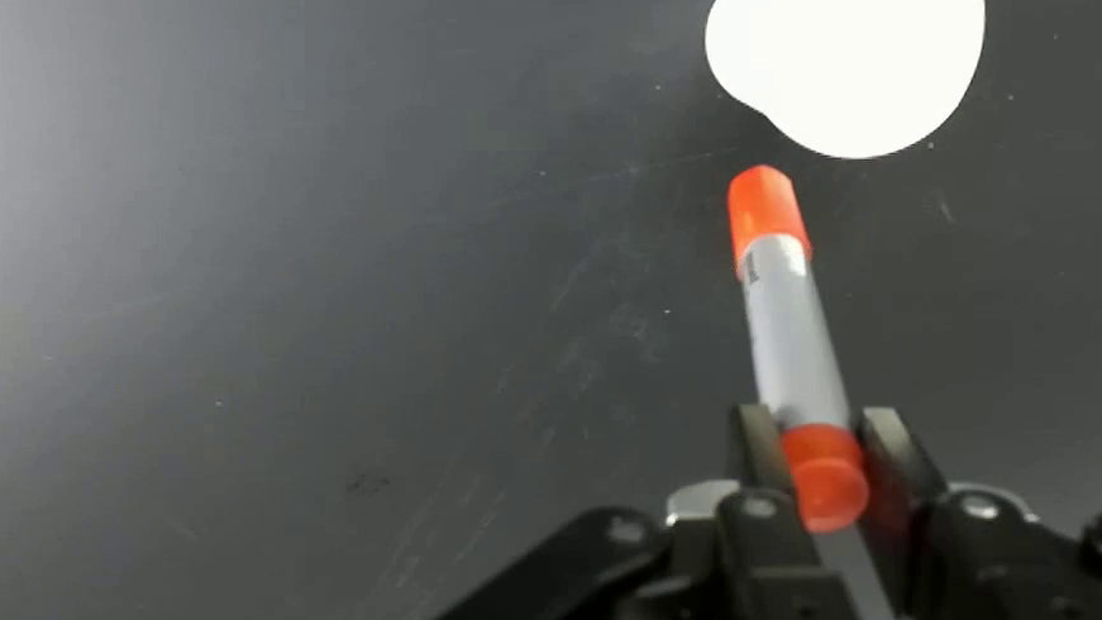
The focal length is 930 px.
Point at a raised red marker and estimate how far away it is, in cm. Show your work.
Location: (798, 346)
Edge pixels: (752, 359), (830, 340)
Size in pixels = √((830 − 752)² + (359 − 340)²) = 80 px
True size ≈ 1.7 cm
Distance = focal length × true size / size in pixels = 930 × 1.7 / 80 = 19.8 cm
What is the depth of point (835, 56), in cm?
34.2
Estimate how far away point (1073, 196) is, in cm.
47.7
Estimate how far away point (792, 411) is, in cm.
17.2
